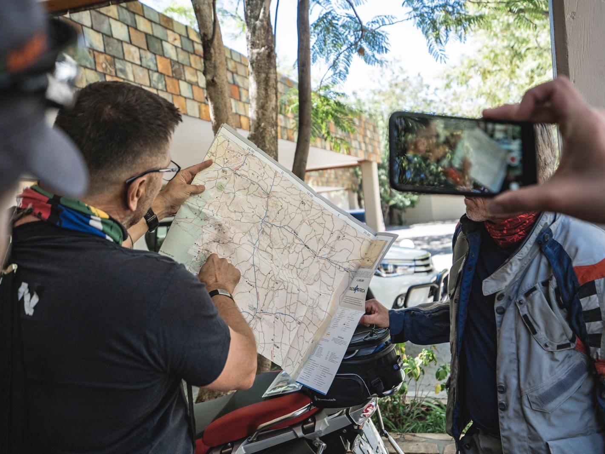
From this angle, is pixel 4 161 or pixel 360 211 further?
pixel 360 211

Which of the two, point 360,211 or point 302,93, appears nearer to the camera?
point 302,93

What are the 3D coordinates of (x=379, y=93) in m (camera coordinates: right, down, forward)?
(3.19, -5.51, 20.23)

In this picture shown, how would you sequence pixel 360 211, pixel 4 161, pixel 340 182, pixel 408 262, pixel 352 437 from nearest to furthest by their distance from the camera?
1. pixel 4 161
2. pixel 352 437
3. pixel 408 262
4. pixel 360 211
5. pixel 340 182

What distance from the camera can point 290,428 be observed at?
7.80 feet

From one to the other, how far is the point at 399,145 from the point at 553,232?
0.95 meters

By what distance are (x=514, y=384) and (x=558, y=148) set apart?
3.26 ft

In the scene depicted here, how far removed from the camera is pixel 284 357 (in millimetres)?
1818

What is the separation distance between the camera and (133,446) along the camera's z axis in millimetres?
1338

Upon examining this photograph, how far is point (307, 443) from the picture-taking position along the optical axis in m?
2.39

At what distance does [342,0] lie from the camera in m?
4.05

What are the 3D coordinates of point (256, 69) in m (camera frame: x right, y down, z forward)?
(-0.33, -1.13, 3.52)

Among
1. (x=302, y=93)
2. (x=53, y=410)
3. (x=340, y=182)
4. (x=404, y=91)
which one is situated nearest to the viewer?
(x=53, y=410)

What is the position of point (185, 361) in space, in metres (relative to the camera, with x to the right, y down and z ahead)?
(-0.31, 0.35, 1.29)

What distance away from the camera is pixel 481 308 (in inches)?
78.9

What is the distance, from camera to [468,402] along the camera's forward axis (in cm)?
200

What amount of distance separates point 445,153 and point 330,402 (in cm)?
167

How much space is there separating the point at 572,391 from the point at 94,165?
174cm

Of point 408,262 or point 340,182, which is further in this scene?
point 340,182

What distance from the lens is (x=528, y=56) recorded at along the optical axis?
8.78 metres

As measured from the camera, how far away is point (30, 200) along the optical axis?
135 centimetres

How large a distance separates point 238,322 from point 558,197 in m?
1.08

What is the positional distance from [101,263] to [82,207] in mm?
172
